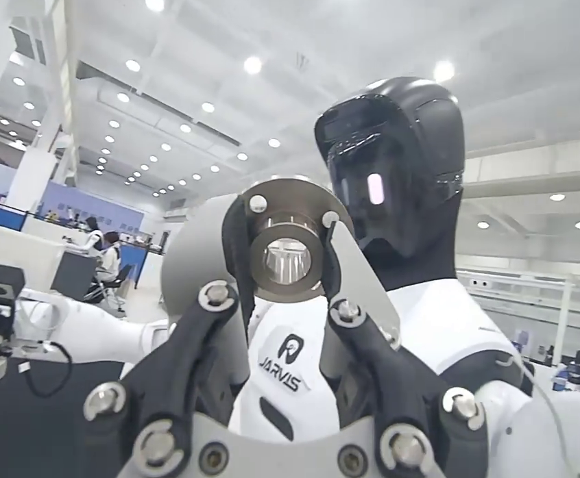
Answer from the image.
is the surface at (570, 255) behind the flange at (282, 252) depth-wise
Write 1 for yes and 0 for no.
1
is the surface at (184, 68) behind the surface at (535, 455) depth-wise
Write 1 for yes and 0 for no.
1
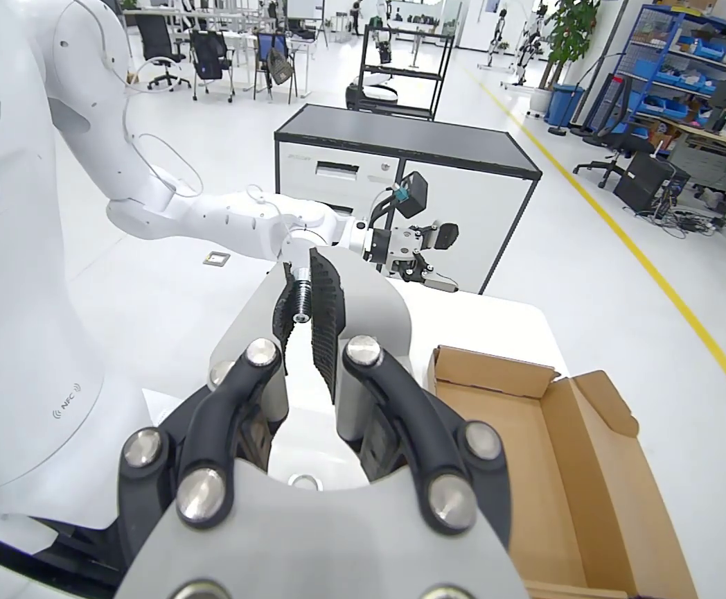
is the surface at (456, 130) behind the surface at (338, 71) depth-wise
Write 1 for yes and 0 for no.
0
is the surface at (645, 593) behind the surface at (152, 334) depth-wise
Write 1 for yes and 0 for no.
0
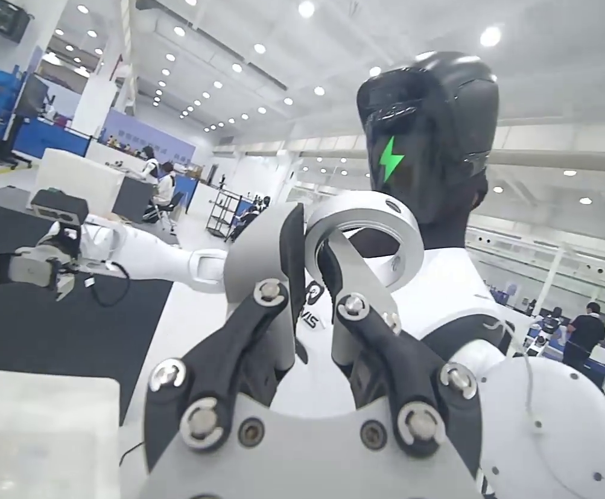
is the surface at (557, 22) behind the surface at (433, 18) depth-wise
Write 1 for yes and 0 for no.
0
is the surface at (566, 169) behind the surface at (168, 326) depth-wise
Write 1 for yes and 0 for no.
1
